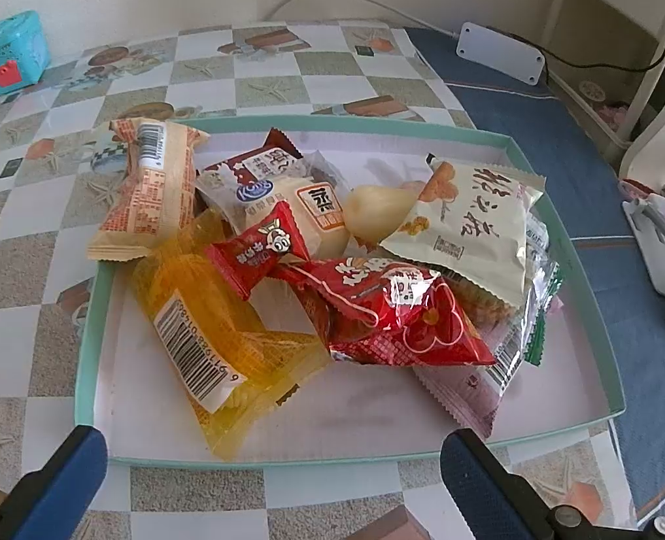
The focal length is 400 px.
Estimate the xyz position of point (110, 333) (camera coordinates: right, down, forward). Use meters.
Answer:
(-0.119, 0.033, 0.192)

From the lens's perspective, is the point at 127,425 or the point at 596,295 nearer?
the point at 127,425

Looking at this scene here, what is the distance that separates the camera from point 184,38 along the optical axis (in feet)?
1.365

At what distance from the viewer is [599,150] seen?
1.316ft

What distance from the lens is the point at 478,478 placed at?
8.2cm

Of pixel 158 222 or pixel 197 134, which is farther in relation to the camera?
pixel 197 134

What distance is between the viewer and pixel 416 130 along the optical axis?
0.304 metres

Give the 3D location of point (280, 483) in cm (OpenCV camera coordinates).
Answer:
(-2.2, 10.1, 17.1)

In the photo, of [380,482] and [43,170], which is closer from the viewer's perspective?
[380,482]

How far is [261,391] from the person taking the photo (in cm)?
16.3

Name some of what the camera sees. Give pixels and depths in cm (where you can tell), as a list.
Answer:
- teal-rimmed tray [551,427]
- red packet [394,316]: 14.1 cm
- yellow packet [218,335]: 15.8 cm
- cream packet [466,224]: 17.5 cm
- tabletop [198,512]: 15.6 cm

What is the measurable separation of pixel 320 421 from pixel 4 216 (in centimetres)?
28.7

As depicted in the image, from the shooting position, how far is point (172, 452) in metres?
0.170

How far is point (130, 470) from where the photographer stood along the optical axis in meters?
0.162

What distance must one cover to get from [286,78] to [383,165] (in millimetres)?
156

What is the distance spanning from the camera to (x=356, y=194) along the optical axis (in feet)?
0.675

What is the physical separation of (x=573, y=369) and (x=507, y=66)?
1.378ft

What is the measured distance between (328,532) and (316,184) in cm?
17.4
